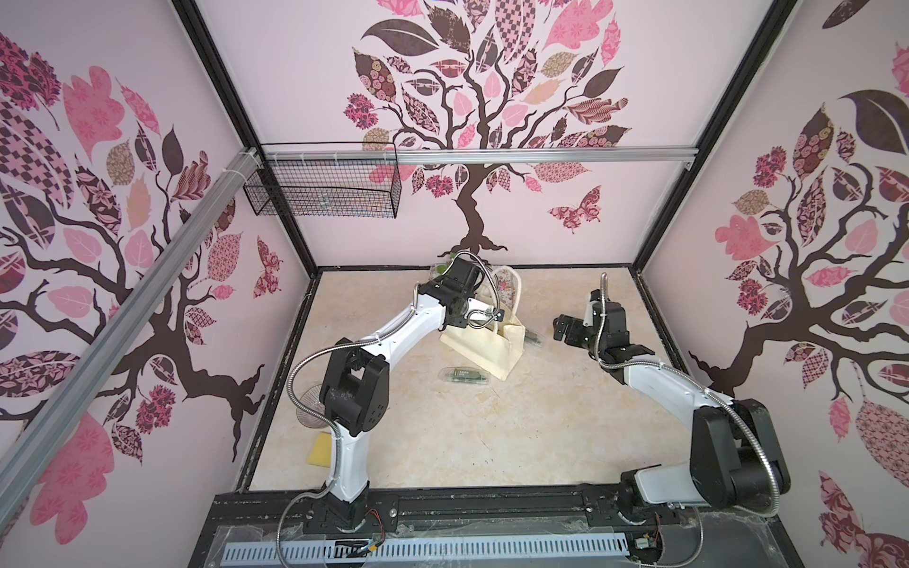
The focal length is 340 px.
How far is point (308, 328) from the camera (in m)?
1.068
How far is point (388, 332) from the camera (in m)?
0.558
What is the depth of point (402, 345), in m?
0.564
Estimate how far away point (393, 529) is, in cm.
73.4
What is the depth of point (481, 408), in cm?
90.4
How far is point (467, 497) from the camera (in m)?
0.780
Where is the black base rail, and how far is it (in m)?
(498, 513), 0.763 m
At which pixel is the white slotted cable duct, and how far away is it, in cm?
(530, 542), 71.9 cm
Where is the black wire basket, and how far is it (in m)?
(330, 173), 0.951 m
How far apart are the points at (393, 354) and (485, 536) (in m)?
0.475
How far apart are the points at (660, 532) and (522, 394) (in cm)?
40.5
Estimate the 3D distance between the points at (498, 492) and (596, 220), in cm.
88.2
